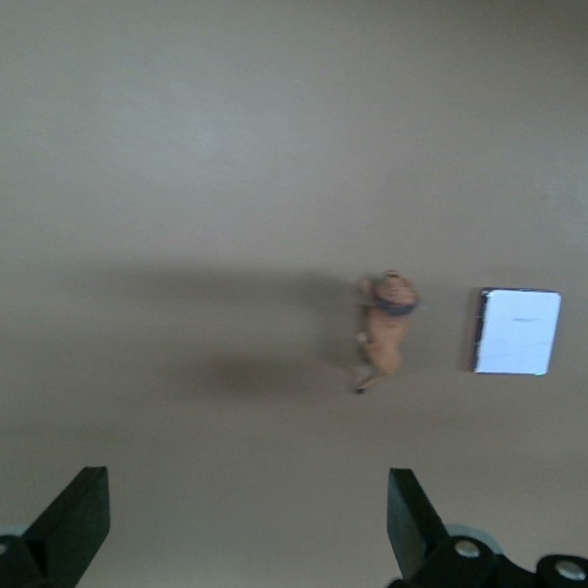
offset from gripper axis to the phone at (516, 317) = Right by 9 in / up by 1 in
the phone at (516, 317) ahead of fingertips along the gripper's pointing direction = 12 in
